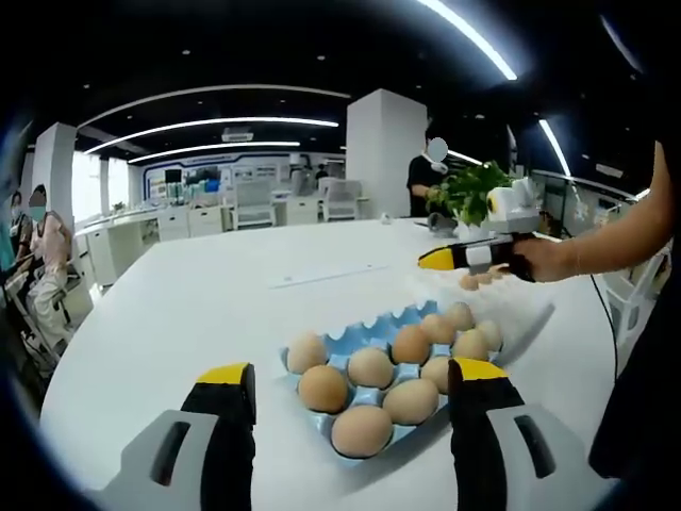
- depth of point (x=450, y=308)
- 27.2 cm
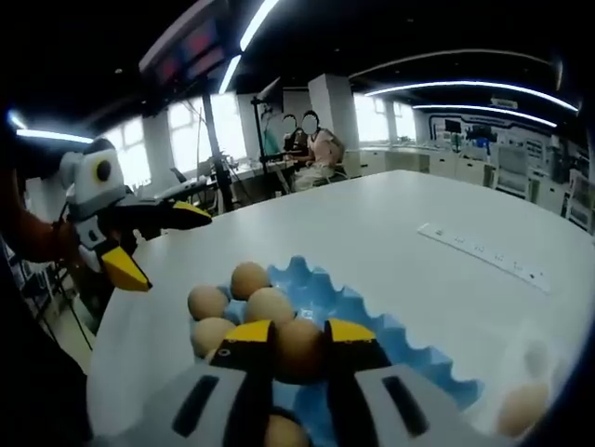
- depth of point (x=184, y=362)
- 13.2 cm
